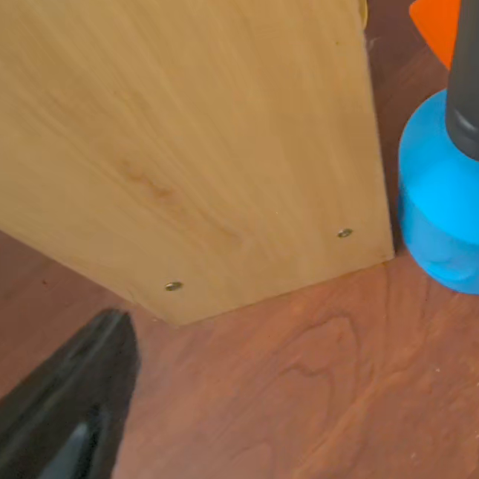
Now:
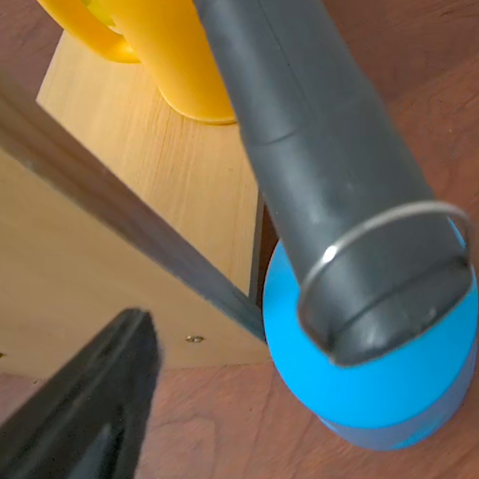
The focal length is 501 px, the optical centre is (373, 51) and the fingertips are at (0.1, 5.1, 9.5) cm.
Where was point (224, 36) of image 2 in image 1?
out of view
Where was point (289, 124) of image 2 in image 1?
out of view
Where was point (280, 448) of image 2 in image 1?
[408, 320]
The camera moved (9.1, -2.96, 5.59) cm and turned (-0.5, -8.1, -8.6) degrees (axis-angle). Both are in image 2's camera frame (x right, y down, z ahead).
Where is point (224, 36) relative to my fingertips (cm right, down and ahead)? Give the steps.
Match in image 1: out of view, so can't triangulate
Depth by eye: about 10.6 cm
Right of the camera = (x - centre x) * depth / focal length = (224 - 373) * 10.6 / 501 = -3.2 cm
Down from the camera = (y - centre y) * depth / focal length = (36 - 51) * 10.6 / 501 = -0.3 cm
From the fingertips = (right, down, depth) - fingertips = (-3.2, -0.3, 10.6) - (0.1, 5.1, 9.5) = (-3.3, -5.4, 1.1) cm
If I closed now, would that point be between the fingertips? no
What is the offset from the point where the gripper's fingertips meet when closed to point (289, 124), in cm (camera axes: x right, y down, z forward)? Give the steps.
Match in image 1: out of view, so can't triangulate
Depth by eye: about 8.8 cm
Right of the camera = (x - centre x) * depth / focal length = (289 - 373) * 8.8 / 501 = -1.5 cm
Down from the camera = (y - centre y) * depth / focal length = (124 - 51) * 8.8 / 501 = 1.3 cm
From the fingertips = (right, down, depth) - fingertips = (-1.5, 1.3, 8.8) - (0.1, 5.1, 9.5) = (-1.6, -3.8, -0.7) cm
If I closed now, would that point be between the fingertips? no
